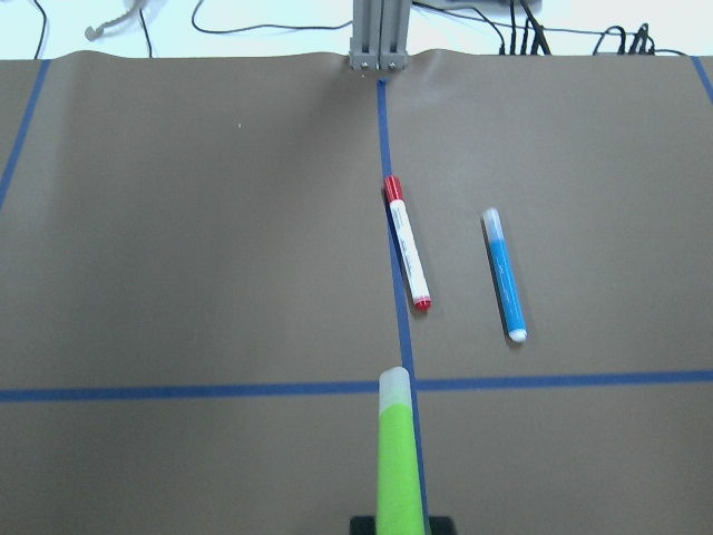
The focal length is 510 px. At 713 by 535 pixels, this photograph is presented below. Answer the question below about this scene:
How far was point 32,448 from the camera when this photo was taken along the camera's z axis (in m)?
0.410

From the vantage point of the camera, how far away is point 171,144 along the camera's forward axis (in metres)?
0.551

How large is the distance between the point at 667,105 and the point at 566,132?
0.134 metres

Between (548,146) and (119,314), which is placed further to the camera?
(548,146)

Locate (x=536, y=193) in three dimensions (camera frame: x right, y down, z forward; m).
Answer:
(0.187, -0.075, 0.535)

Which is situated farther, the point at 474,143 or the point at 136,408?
the point at 474,143

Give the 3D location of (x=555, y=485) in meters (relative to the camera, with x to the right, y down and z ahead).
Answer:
(0.158, 0.175, 0.409)

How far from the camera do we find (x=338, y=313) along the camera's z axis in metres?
0.470

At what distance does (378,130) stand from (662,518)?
1.445 feet

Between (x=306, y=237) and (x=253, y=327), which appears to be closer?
(x=253, y=327)

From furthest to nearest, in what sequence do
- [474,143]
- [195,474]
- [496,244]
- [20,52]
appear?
[20,52], [474,143], [496,244], [195,474]

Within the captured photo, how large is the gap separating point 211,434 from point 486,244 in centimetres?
30.6

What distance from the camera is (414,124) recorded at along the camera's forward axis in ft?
1.876

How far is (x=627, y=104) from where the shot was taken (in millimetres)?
593

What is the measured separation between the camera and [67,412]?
424 millimetres

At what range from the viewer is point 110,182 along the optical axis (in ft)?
1.729

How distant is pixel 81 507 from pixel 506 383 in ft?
1.161

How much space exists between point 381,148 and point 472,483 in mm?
340

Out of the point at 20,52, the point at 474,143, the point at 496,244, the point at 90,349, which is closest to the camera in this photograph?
the point at 90,349

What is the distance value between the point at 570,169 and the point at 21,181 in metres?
0.572

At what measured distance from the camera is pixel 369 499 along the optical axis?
0.400 m

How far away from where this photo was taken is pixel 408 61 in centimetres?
61.2

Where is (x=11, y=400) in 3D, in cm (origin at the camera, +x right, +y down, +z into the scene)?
(-28.7, 11.3, 42.6)
